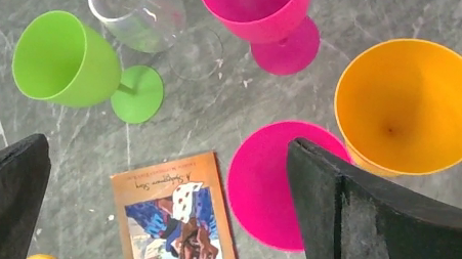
**Question:** If the photo were mistakenly rotated 180 degrees and then flipped left-to-right, which side of centre would the green goblet be on, right or left?
**Answer:** left

**Question:** Would panning the wrist camera slightly right bring the green goblet nearer the image centre?
**Answer:** no

